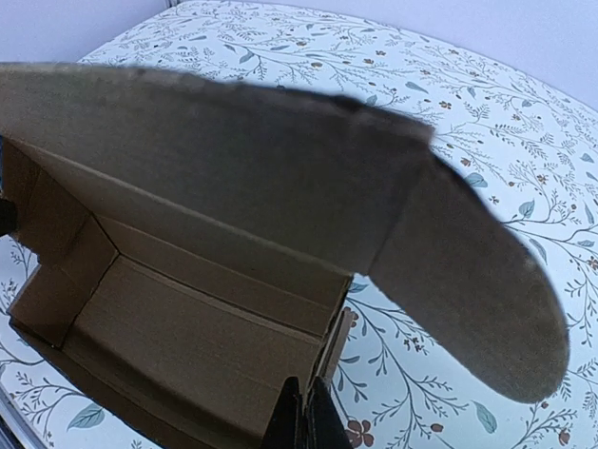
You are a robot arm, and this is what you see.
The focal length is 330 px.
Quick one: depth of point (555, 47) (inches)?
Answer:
14.4 in.
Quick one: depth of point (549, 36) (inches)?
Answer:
14.2 in.
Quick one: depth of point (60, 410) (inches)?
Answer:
6.0 in.
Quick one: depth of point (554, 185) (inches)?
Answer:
10.7 in.
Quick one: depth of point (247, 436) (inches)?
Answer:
6.4 in.
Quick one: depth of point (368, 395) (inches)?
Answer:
6.7 in.
